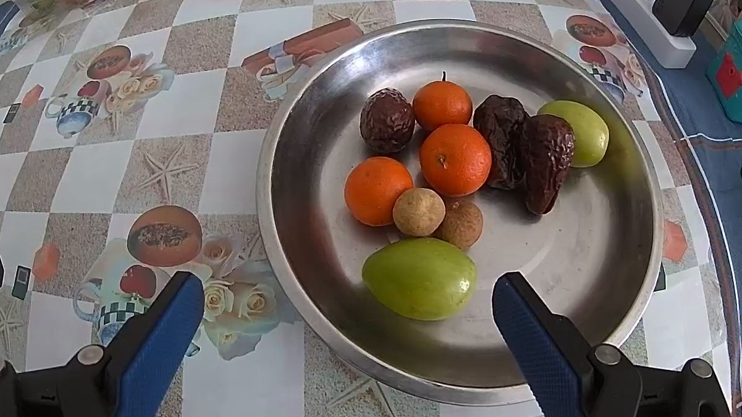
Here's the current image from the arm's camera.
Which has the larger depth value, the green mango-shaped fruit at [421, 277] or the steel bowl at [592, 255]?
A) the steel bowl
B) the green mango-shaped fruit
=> A
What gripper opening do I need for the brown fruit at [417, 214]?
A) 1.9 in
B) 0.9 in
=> B
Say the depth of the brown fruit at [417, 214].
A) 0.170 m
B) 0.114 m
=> A
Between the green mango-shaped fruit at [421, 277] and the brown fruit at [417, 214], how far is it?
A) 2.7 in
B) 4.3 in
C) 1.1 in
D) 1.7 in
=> C
